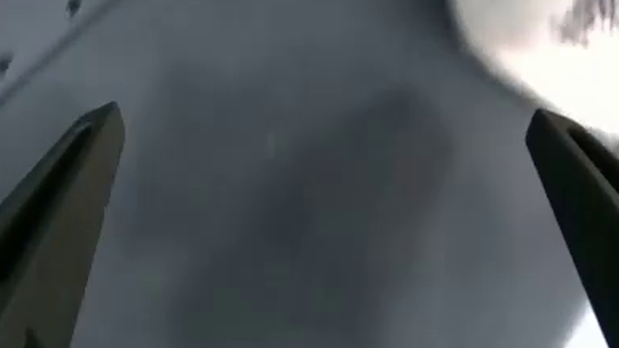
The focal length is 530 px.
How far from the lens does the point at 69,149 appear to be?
10.5 cm

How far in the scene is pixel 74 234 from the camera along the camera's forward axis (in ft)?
0.312

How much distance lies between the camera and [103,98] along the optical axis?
0.150 meters

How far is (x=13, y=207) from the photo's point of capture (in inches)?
3.49

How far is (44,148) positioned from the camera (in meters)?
0.144

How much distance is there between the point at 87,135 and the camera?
0.110 meters

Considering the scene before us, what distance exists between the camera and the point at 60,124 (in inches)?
5.77

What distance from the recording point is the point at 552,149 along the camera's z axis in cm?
11.9

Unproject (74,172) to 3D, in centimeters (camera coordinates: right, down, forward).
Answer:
(-4.5, 0.0, 9.9)

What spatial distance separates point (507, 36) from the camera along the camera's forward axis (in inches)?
5.92
